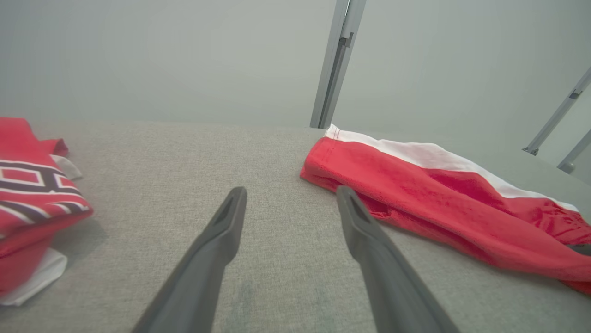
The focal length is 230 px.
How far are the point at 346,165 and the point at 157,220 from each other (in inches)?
7.05

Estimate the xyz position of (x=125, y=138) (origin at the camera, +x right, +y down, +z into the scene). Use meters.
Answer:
(-0.201, -0.046, 0.261)

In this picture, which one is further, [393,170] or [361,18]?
[361,18]

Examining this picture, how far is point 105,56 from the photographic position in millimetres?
462

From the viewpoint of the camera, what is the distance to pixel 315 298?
5.72 inches

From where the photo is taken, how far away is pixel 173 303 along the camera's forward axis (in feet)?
0.188

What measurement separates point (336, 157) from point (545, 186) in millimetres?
379

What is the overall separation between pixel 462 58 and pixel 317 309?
807mm

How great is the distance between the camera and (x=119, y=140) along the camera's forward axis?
25.5 centimetres

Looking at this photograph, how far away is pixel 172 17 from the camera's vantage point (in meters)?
0.455

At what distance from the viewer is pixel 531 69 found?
2.255ft

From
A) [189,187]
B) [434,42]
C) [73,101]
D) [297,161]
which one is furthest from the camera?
[434,42]

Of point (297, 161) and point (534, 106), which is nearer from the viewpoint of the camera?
point (297, 161)

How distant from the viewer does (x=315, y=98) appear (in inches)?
25.01

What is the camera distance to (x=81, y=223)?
156 millimetres

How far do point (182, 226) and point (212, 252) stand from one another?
0.374 ft

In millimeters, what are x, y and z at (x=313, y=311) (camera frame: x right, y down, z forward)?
(10, 82, 139)

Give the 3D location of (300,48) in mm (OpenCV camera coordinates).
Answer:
(10, -315, 548)

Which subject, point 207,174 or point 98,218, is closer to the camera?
point 98,218

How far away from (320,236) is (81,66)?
0.624 metres

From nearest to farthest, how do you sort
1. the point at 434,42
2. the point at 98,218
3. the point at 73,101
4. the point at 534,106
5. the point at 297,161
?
the point at 98,218 < the point at 297,161 < the point at 73,101 < the point at 434,42 < the point at 534,106

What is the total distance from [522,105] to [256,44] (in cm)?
92.7

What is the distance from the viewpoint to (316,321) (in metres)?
0.135
